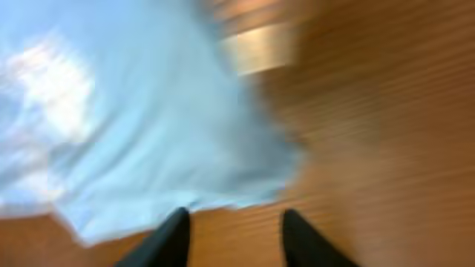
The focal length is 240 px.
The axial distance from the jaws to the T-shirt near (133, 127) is 12.3 cm.
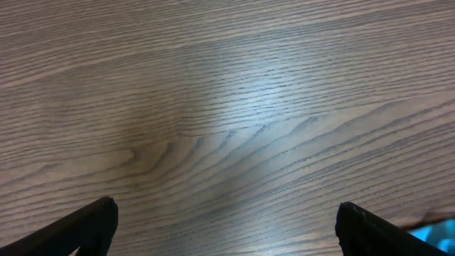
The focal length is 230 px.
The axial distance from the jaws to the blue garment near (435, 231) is 9.8 cm.
